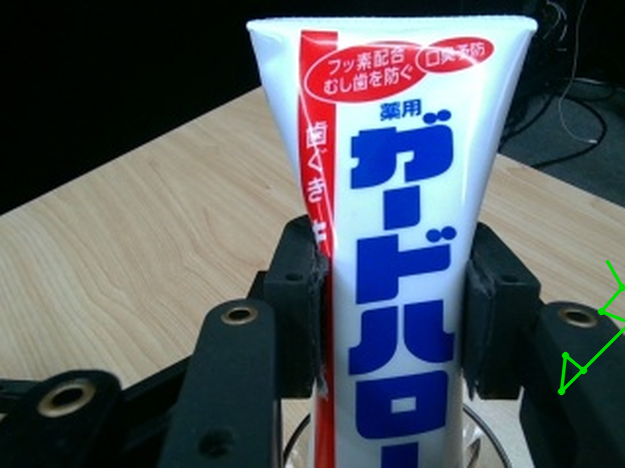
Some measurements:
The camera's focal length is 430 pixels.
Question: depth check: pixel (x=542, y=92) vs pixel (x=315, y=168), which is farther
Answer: When pixel (x=542, y=92) and pixel (x=315, y=168) are compared by camera distance, the farther is pixel (x=542, y=92).

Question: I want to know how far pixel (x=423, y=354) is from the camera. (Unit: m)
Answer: The distance from the camera to pixel (x=423, y=354) is 0.085 m.

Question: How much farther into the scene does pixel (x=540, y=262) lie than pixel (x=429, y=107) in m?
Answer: Pixel (x=540, y=262) is farther from the camera than pixel (x=429, y=107) by 0.222 m.

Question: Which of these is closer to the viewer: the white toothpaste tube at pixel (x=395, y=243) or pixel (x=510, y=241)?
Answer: Measured from the camera, the closer of the white toothpaste tube at pixel (x=395, y=243) and pixel (x=510, y=241) is the white toothpaste tube at pixel (x=395, y=243).

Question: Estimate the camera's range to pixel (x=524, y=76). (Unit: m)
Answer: The camera sees pixel (x=524, y=76) at a depth of 1.488 m.

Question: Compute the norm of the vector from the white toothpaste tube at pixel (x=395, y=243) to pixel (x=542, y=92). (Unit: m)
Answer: The white toothpaste tube at pixel (x=395, y=243) and pixel (x=542, y=92) sit about 1.809 m from each other.

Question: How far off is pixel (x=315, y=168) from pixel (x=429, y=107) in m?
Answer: The straight-line distance between pixel (x=429, y=107) and pixel (x=315, y=168) is 0.024 m.

